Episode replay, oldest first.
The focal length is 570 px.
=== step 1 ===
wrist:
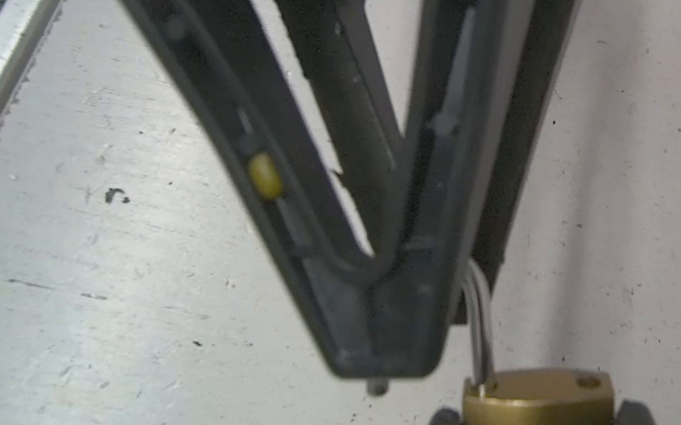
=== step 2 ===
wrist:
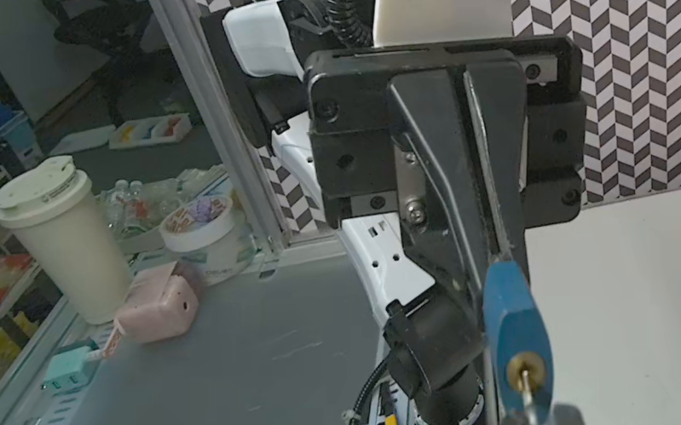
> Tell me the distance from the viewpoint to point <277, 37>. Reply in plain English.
0.425 metres.
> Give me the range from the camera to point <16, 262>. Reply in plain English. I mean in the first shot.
Maybe 0.199 metres.
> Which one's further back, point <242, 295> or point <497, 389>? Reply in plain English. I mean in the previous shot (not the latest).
Point <242, 295> sits farther back.
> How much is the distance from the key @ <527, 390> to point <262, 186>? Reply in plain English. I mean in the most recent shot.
About 0.731 metres apart.
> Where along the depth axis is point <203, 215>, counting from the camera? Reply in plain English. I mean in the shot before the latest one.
Maybe 0.201 metres.
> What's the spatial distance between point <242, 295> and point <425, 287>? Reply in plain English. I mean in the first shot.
roughly 0.125 metres
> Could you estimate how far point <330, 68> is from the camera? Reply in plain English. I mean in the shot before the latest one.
I'd say 0.106 metres.
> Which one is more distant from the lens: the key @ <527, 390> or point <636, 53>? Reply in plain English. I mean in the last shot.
Point <636, 53> sits farther back.
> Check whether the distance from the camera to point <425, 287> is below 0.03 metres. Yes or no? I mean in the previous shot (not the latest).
No.
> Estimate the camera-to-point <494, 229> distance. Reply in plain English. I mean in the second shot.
Its depth is about 0.145 metres.
